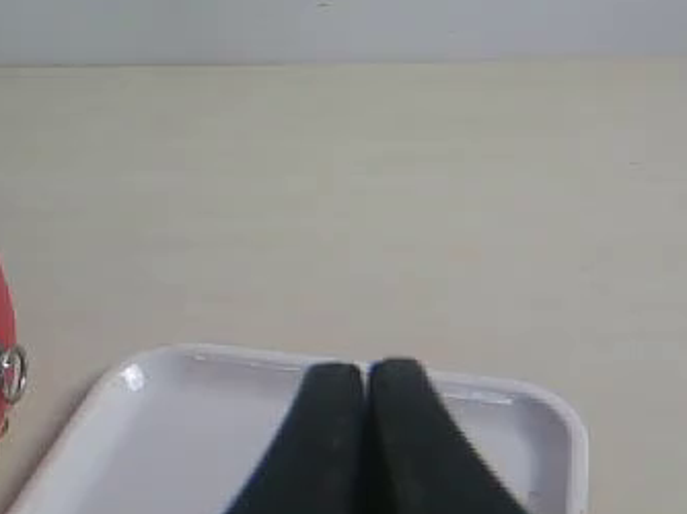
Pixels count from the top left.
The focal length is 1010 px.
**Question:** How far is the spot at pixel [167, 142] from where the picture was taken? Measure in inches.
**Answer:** Roughly 24.6 in from the viewpoint.

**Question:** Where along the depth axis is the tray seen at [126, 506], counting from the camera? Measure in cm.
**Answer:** Close to 38.0 cm.

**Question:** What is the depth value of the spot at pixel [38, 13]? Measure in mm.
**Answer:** 723 mm, roughly.

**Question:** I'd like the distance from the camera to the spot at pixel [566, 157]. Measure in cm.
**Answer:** That's 57.9 cm.

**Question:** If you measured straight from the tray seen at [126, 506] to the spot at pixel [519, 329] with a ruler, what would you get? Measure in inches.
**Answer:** Approximately 7.1 in.

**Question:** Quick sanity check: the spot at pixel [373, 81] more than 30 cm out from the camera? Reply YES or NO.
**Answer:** YES

